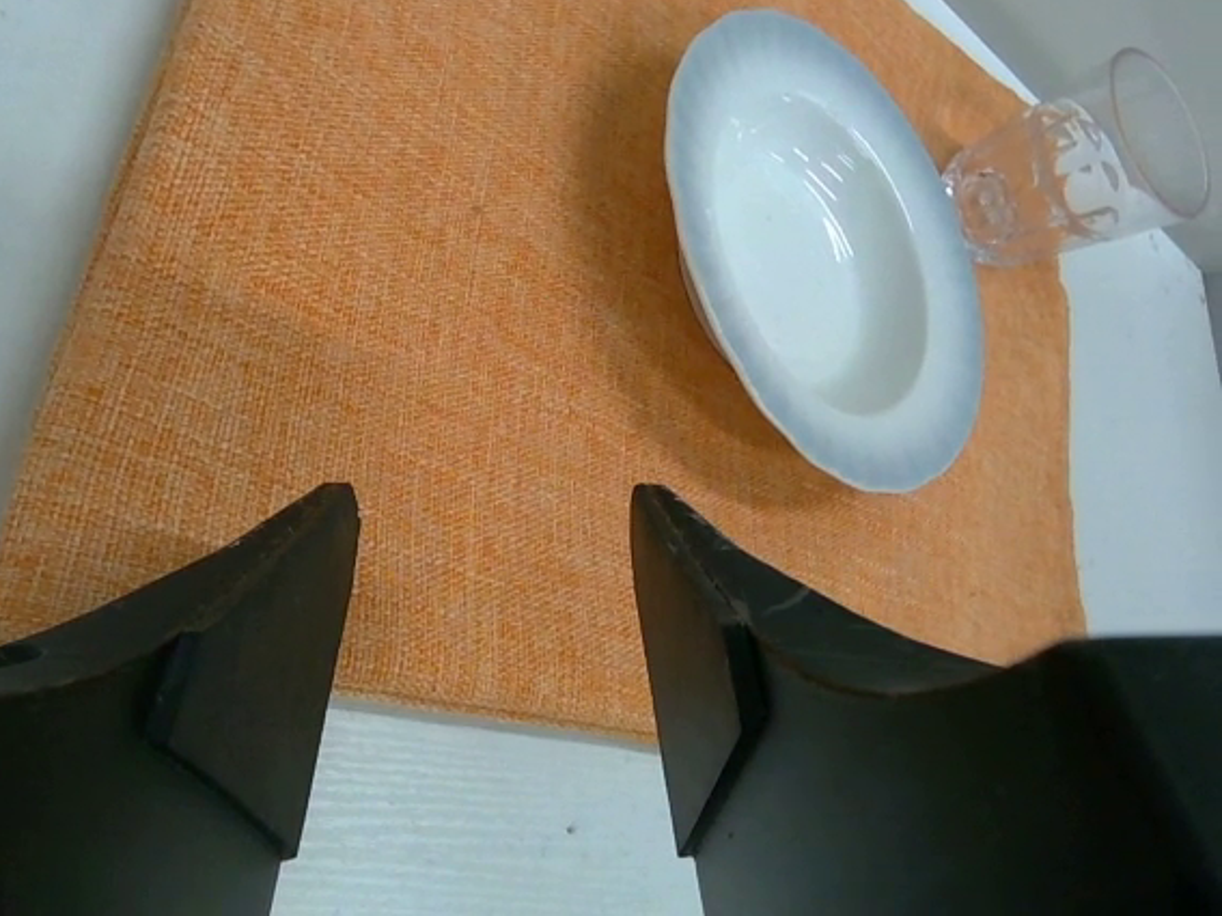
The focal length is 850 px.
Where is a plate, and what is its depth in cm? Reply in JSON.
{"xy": [824, 281], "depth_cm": 34.0}
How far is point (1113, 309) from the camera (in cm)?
56.7
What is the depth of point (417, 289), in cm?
22.8
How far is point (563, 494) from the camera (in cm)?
24.3
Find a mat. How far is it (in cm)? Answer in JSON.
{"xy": [425, 248], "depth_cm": 23.3}
